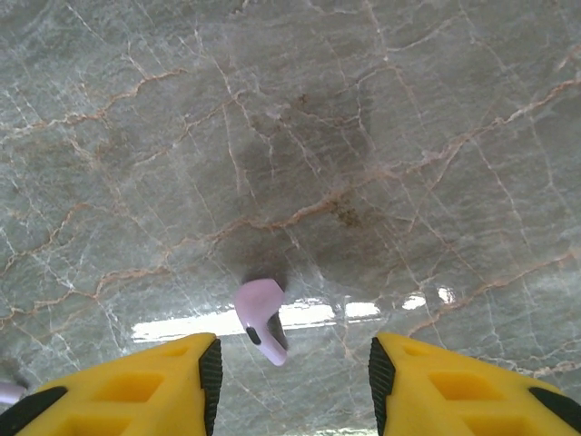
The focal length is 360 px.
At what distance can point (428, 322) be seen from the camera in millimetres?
120

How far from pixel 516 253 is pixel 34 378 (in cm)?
18.1

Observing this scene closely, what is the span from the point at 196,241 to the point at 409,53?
0.286 feet

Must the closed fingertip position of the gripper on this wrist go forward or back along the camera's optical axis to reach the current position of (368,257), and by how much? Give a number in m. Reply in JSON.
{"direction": "forward", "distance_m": 0.022}

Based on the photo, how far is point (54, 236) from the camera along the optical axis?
0.400ft

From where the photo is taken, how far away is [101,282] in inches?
4.92

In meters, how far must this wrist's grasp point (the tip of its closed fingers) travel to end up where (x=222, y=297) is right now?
0.039

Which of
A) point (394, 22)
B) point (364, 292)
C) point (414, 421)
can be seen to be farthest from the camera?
point (364, 292)

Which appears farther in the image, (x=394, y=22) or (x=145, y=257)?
(x=145, y=257)

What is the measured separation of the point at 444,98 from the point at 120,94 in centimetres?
9.7

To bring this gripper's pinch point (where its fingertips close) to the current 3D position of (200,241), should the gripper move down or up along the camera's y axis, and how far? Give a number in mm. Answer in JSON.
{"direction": "up", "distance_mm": 26}

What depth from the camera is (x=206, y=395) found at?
80 mm

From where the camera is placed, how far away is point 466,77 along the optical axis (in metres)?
0.101

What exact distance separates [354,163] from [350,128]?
1.0 cm

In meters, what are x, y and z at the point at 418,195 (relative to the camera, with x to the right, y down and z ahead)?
(0.038, -0.006, 0.110)

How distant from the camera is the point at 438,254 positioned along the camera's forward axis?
0.373ft

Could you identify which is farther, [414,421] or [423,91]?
[423,91]

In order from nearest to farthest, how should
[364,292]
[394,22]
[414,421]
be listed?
[414,421], [394,22], [364,292]

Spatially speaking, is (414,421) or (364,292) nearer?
(414,421)

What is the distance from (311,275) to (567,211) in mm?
81

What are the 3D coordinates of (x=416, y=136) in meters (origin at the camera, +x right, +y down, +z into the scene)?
(0.036, -0.023, 0.105)

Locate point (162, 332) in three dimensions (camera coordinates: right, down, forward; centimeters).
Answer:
(-4.8, 4.3, 12.8)

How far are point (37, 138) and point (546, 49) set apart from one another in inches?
6.12

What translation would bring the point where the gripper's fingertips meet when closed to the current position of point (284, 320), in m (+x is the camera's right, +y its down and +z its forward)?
(-0.004, 0.001, 0.030)

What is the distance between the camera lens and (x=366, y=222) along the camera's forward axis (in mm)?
113

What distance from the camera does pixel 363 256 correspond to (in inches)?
4.55

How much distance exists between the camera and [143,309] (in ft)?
0.414
